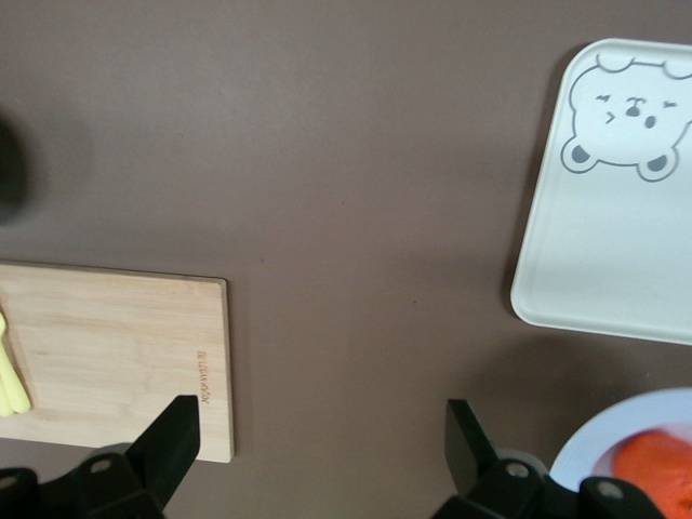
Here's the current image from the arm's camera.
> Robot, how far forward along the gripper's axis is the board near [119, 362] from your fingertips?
Around 31.4 centimeters
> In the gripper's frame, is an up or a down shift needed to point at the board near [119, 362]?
Down
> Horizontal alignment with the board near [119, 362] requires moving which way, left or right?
Left
